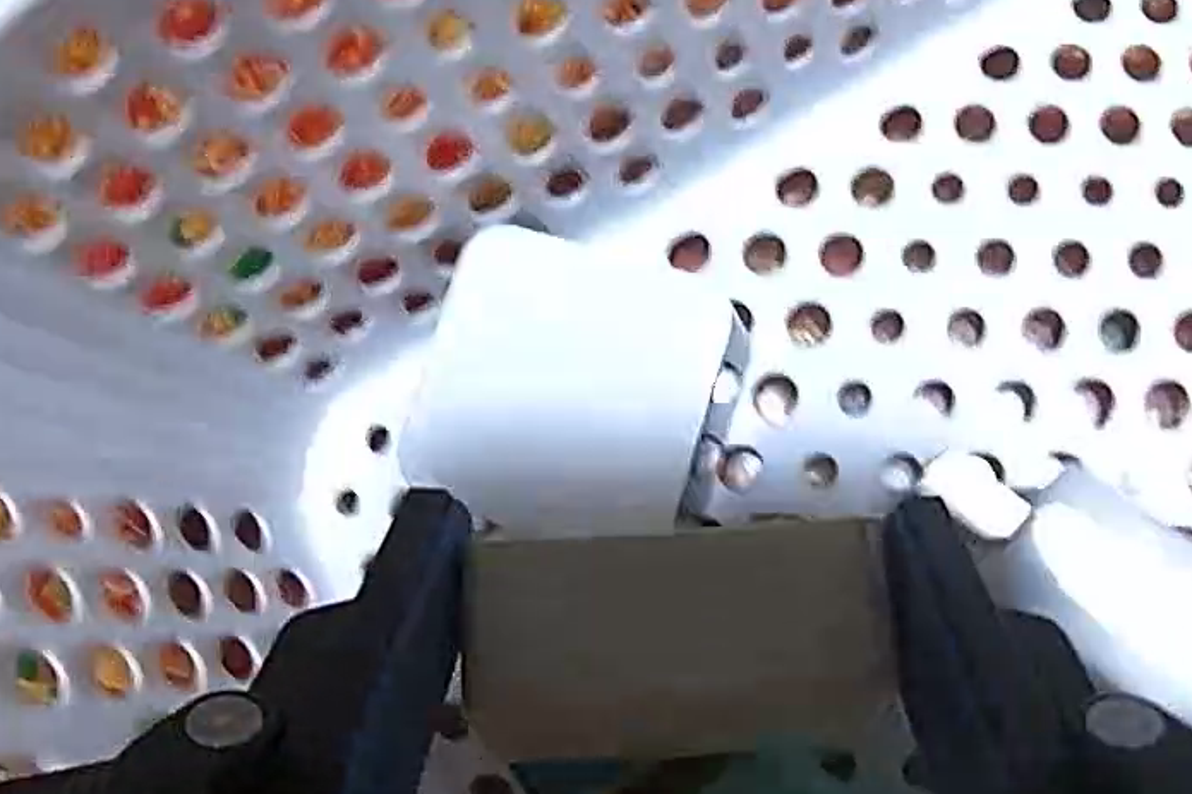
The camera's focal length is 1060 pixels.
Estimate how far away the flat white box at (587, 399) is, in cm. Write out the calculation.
Real size ~ 4.9 cm
Edge pixels: (432, 342), (701, 441)
Size in pixels = sqrt((701 - 432)**2 + (441 - 342)**2) = 287 px
Distance = focal length * real size / size in pixels = 1060 * 4.9 / 287 = 18.1 cm
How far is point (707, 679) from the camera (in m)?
0.110
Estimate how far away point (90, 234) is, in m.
0.131
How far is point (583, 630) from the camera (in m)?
0.113
